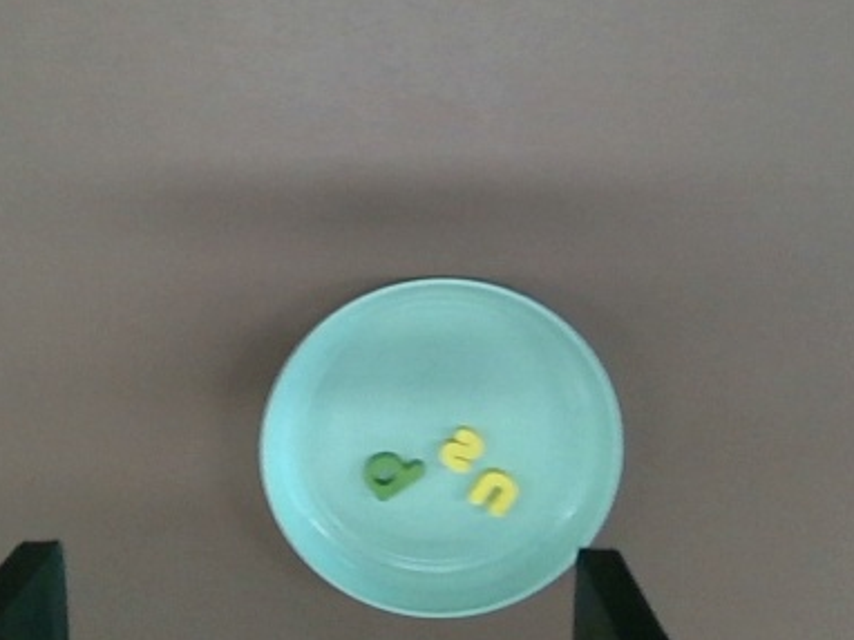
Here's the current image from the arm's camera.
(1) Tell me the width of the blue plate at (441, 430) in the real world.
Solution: 20.0 centimetres
